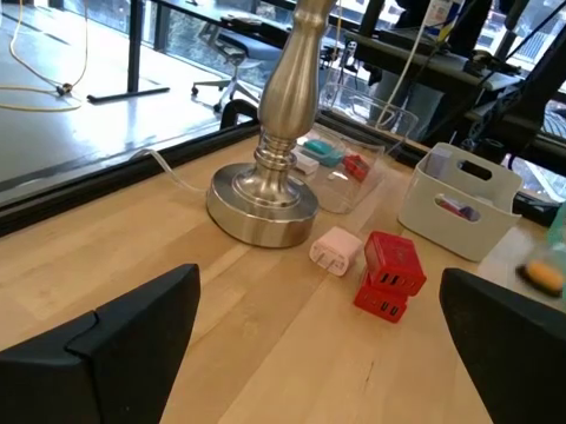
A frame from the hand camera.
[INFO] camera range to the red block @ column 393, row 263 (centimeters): 34.6
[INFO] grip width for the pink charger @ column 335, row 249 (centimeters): 4.1
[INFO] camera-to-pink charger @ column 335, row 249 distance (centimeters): 39.5
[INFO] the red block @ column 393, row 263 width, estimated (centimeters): 5.3
